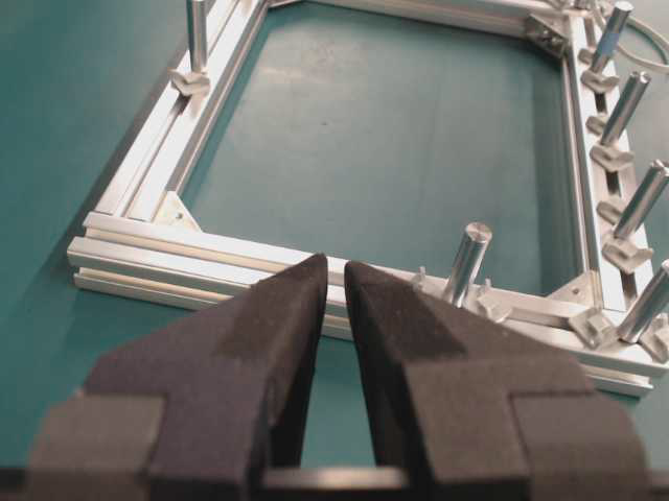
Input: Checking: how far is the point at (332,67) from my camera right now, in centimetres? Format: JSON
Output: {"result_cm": 51.5}
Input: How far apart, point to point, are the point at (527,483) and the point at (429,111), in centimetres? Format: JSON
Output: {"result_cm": 44.5}
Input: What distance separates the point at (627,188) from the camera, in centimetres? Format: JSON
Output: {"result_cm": 41.2}
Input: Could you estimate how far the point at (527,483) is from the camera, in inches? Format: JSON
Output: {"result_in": 2.6}
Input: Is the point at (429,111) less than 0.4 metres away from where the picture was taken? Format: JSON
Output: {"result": false}
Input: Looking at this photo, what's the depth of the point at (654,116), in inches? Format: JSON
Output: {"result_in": 20.2}
